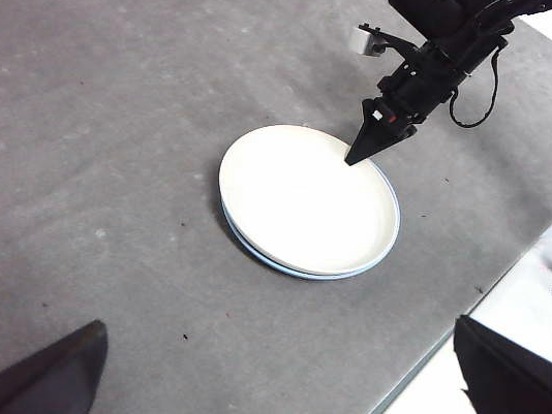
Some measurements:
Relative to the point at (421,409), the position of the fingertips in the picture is higher.
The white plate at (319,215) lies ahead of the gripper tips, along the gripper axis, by 38.7 centimeters.
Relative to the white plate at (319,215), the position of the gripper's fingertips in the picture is lower.
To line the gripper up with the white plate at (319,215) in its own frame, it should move 4.1 centimeters right and 10.9 centimeters down.
